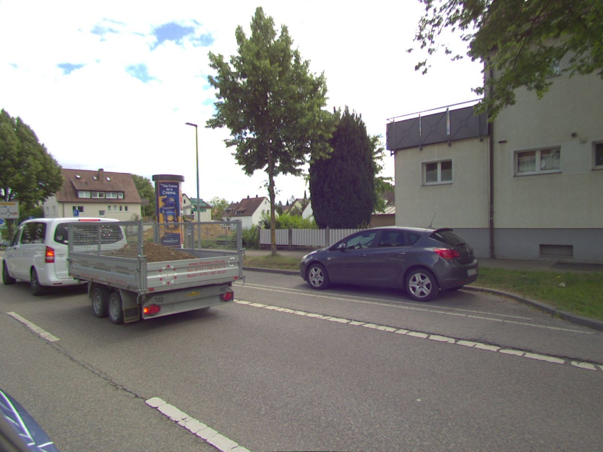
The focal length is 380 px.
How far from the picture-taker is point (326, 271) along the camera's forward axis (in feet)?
29.1

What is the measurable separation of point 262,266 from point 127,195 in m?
78.9

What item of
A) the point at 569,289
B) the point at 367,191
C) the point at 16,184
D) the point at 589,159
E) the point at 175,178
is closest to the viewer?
the point at 569,289

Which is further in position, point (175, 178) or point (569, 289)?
point (175, 178)

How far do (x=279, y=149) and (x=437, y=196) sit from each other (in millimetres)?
6211

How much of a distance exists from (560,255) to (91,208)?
75.6 meters

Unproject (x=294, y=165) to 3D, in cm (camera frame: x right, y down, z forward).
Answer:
(-28, -234, 1512)

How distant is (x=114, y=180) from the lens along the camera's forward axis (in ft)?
253

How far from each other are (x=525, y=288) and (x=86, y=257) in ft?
30.1

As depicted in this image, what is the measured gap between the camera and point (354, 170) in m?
16.6

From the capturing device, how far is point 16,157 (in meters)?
36.0

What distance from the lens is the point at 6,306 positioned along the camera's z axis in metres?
7.89

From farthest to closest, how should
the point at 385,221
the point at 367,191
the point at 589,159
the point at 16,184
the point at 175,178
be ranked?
the point at 16,184 → the point at 385,221 → the point at 175,178 → the point at 367,191 → the point at 589,159

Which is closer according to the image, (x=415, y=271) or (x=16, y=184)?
(x=415, y=271)

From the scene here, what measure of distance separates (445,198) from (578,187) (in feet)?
12.9

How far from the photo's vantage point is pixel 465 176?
12904mm

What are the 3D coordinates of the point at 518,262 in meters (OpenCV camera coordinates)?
(6.66, 1.09, 11.31)

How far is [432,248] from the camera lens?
7.27 meters

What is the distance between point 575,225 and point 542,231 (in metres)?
0.86

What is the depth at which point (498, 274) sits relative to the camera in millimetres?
8947

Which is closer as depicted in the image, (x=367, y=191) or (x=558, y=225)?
(x=558, y=225)

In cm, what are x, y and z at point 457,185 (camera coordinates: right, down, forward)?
(551, -140, 1309)

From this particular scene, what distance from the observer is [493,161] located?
39.9 feet
